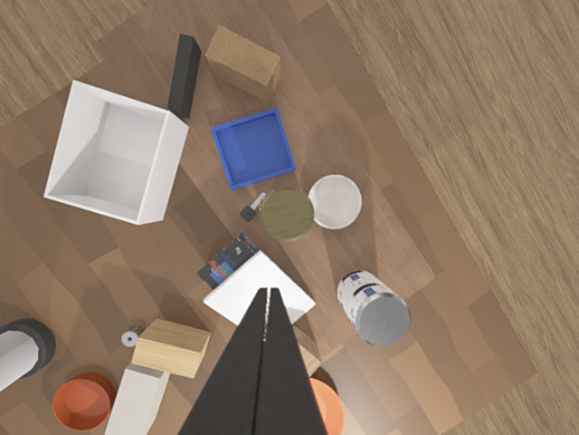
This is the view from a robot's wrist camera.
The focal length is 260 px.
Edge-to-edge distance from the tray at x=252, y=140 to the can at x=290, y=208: 2 cm
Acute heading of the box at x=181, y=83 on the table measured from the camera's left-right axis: 78 deg
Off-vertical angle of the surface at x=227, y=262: 90 deg
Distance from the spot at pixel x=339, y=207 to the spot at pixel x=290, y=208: 15 cm
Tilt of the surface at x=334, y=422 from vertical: 62 deg
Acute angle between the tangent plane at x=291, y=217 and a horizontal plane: 0 deg
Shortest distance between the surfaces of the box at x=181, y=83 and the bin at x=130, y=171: 1 cm
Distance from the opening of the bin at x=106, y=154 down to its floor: 7 cm
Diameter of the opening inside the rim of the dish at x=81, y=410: 9 cm
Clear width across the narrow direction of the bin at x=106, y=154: 12 cm
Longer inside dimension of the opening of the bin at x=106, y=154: 15 cm
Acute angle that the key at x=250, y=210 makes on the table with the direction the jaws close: 51 deg
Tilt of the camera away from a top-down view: 5 deg
